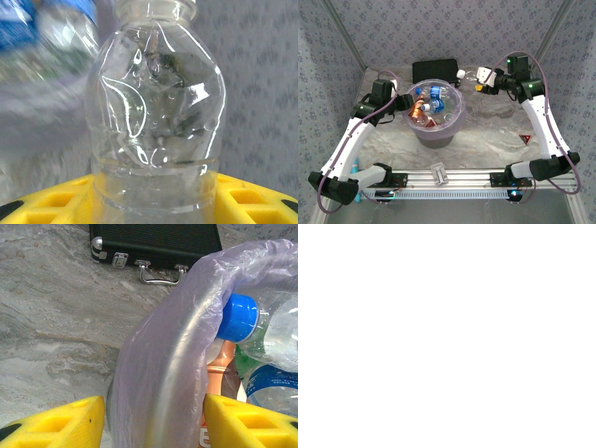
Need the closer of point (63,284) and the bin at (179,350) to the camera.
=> bin at (179,350)
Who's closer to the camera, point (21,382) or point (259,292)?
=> point (259,292)
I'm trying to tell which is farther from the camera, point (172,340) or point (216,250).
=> point (216,250)
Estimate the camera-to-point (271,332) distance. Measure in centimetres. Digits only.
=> 11.2
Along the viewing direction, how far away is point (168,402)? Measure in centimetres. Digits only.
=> 7.4
